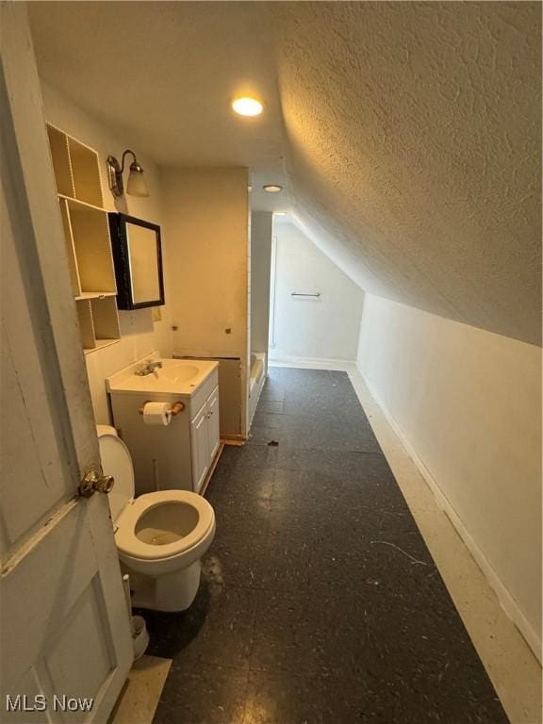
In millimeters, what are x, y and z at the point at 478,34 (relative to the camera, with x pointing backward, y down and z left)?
(-444, -498, -314)

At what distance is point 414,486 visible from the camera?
7.06 ft

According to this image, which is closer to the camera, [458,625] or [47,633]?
[47,633]

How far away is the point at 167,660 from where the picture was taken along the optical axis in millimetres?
1151

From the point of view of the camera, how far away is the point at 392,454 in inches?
99.7

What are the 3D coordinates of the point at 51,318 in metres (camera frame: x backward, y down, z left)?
(-0.61, -0.09, 0.46)

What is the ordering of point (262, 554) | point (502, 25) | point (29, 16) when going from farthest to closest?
1. point (262, 554)
2. point (29, 16)
3. point (502, 25)

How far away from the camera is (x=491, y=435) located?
1.52 meters

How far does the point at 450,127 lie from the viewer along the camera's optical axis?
0.61 m

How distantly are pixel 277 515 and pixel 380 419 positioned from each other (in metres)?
1.74

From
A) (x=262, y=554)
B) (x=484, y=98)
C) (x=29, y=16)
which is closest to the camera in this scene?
(x=484, y=98)

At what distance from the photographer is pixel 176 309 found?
2.40m

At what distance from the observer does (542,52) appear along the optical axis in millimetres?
403

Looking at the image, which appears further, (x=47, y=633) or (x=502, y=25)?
(x=47, y=633)

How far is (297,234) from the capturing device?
4309 millimetres

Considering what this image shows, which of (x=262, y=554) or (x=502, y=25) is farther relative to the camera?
(x=262, y=554)

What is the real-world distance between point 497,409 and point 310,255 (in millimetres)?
3448

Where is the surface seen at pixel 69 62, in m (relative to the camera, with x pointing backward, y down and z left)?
(-1.06, -1.09, 0.73)

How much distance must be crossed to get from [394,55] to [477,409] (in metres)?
1.66

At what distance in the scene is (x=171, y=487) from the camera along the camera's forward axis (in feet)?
6.00

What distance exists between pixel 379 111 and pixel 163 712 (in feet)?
6.47

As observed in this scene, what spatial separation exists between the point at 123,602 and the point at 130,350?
1.34 meters

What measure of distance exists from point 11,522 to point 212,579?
47.8 inches
